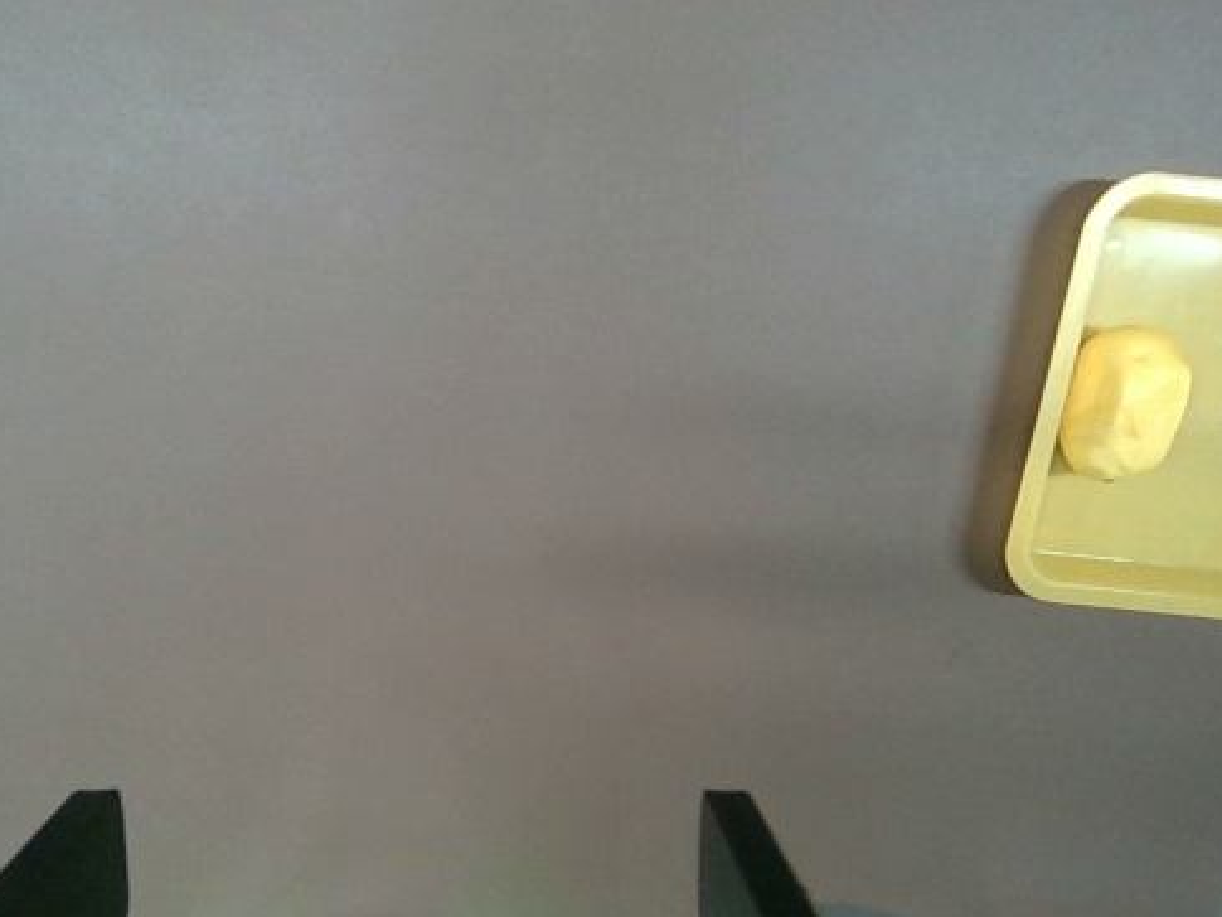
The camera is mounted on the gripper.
Question: Suppose the planner flips the frame vertically. Which side, right or left, holds the tray at (1152, 578)?
Answer: Right

Question: Suppose the picture is rotated 270 degrees counterclockwise. Is the potato then in the bottom or top half?
Answer: Bottom

Question: If this photo were printed across a two-page spread, which page would the potato be on, left or right?
Answer: Right

